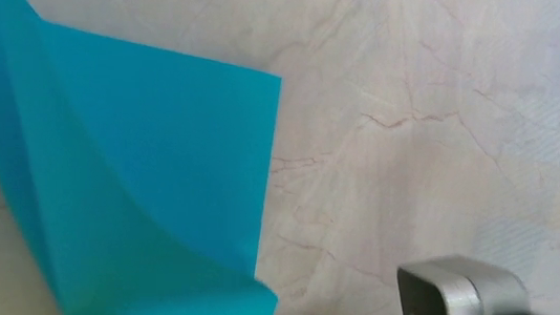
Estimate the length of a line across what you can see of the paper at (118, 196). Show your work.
True size ~ 7.1 cm
Edge pixels: (27, 242), (275, 118)
Apparent size = sqrt((275 - 27)**2 + (242 - 118)**2) = 277 px
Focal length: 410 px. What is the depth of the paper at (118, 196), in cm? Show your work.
Depth = focal length * true size / apparent size = 410 * 7.1 / 277 = 10.5 cm
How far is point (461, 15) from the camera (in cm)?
16.8
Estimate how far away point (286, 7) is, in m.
0.113
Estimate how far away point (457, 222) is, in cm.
21.4
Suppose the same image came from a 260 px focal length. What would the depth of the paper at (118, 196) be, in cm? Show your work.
Depth = focal length * true size / apparent size = 260 * 7.1 / 277 = 6.7 cm
